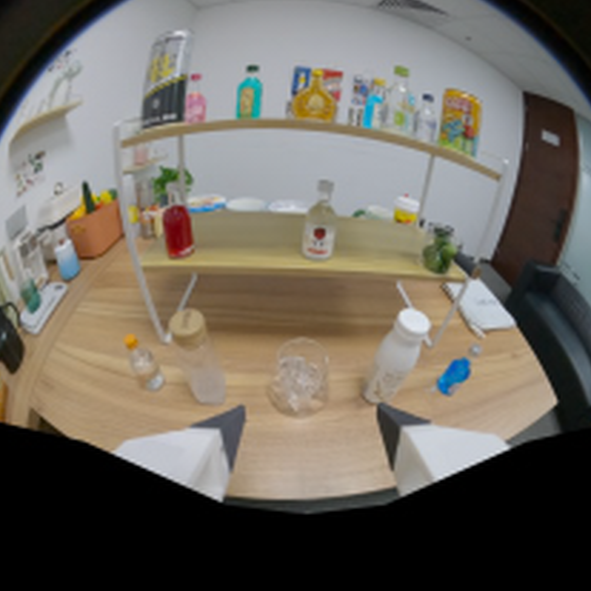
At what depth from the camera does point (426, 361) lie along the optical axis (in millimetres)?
387

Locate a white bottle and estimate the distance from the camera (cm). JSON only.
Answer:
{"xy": [398, 352], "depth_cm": 25.0}

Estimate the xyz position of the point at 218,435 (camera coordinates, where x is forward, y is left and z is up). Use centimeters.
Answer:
(9.0, 3.3, -5.9)

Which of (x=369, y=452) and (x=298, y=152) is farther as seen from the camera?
(x=298, y=152)

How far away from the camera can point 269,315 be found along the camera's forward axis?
0.46 metres

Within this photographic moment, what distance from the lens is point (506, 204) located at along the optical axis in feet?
6.46

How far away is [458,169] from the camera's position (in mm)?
1803

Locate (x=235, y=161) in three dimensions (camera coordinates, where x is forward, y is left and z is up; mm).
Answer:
(1812, 507, 1106)

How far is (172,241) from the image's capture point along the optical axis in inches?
11.23

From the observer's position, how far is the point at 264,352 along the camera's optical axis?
39.3 centimetres

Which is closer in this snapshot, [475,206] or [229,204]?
[229,204]

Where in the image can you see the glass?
[298,375]

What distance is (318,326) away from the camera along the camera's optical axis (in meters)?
0.45

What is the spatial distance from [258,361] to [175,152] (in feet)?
6.97

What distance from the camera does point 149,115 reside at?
0.18m

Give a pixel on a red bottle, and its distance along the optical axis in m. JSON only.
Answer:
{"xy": [178, 229], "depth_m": 0.279}

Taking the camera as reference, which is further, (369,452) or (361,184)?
(361,184)

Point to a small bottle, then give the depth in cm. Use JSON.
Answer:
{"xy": [144, 361], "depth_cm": 28.4}

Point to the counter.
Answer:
[101, 384]

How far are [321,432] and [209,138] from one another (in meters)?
2.15

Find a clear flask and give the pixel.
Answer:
(318, 226)

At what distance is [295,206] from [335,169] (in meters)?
1.44

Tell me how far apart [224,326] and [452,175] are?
247.7 cm
